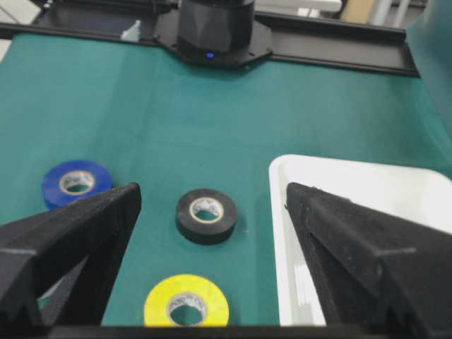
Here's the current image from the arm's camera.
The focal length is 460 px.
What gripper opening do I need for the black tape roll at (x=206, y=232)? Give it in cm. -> 6.3 cm
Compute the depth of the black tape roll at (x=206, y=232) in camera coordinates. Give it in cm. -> 45.8 cm
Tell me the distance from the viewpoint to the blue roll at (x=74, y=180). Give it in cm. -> 50.4 cm
